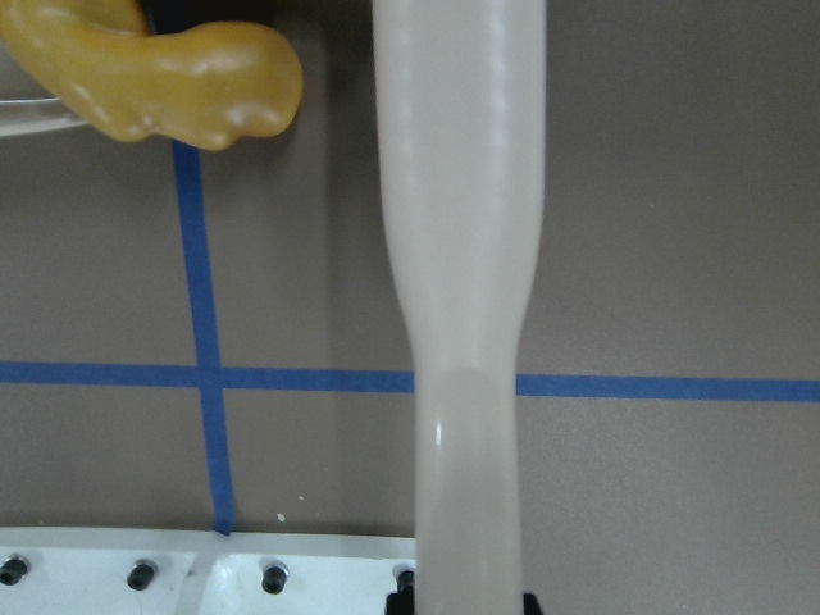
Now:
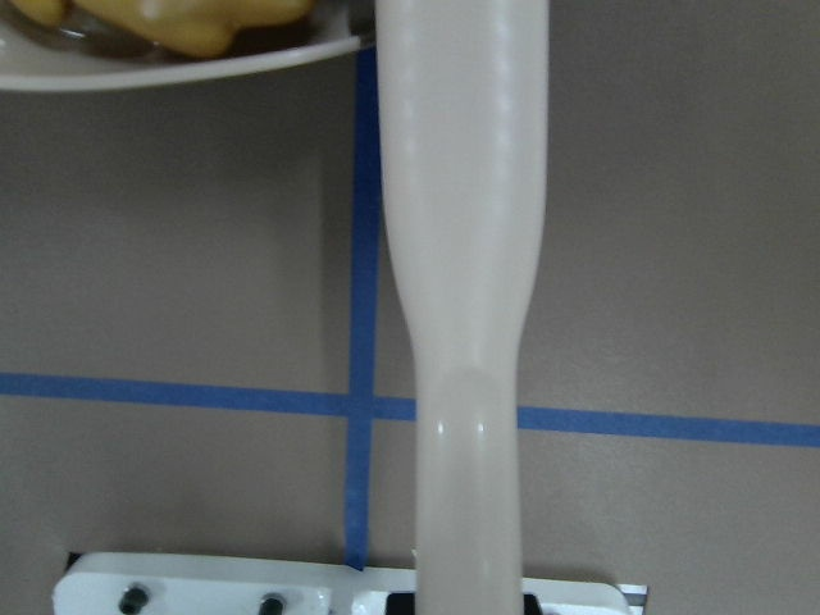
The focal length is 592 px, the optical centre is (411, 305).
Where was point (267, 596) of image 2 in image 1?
[138, 562]
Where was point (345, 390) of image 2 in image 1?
[193, 362]
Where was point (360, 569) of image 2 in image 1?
[227, 534]
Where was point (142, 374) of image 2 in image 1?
[3, 354]
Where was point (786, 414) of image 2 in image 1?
[612, 369]
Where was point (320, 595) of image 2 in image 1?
[188, 559]
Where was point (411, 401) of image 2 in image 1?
[257, 370]
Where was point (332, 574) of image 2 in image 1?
[199, 540]
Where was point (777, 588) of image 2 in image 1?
[628, 539]
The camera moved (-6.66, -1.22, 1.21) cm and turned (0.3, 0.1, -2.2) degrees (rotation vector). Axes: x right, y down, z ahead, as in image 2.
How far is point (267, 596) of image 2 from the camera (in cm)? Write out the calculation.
Same point in image 1: (138, 562)
Lens distortion: small
With the camera's turn undone = (138, 562) rotated by (-0.3, -0.1, 2.2) degrees = (126, 555)
Disparity in x = 126 − 267 = -141 px
Pixels from centre = 126 − 411 = -285 px
Depth = (focal length × move right − pixels from centre × move ahead) ÷ disparity = (592 × (-6.66) − (-285) × 1.21) ÷ (-141) = (-3942.72 − (-344.85)) ÷ (-141) = -3597.87 ÷ (-141) = 25.5 cm
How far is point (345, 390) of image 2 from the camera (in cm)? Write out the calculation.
Same point in image 1: (193, 362)
Lens distortion: small
With the camera's turn undone = (193, 362) rotated by (-0.3, -0.1, 2.2) degrees = (190, 357)
Disparity in x = 190 − 345 = -155 px
Pixels from centre = 190 − 411 = -221 px
Depth = (focal length × move right − pixels from centre × move ahead) ÷ disparity = (592 × (-6.66) − (-221) × 1.21) ÷ (-155) = (-3942.72 − (-267.41)) ÷ (-155) = -3675.31 ÷ (-155) = 23.7 cm
